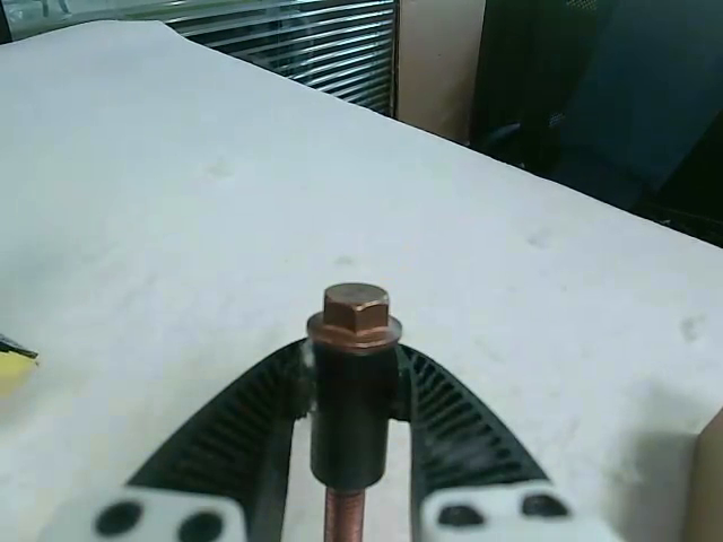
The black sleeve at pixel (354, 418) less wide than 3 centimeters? Yes.
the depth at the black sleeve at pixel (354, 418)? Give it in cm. It's 12.0 centimeters away.
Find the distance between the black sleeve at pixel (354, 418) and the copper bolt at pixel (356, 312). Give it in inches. About 1.0 inches, straight-line.
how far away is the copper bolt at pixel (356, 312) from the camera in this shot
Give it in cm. Roughly 11.5 centimeters from the viewpoint.
